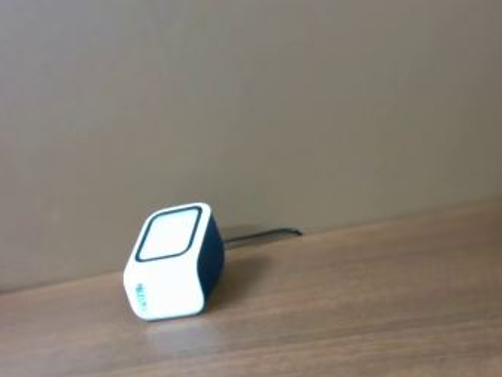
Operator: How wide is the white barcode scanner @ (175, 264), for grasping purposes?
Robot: 11.5 centimeters
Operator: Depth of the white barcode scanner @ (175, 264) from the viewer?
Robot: 51.1 centimeters
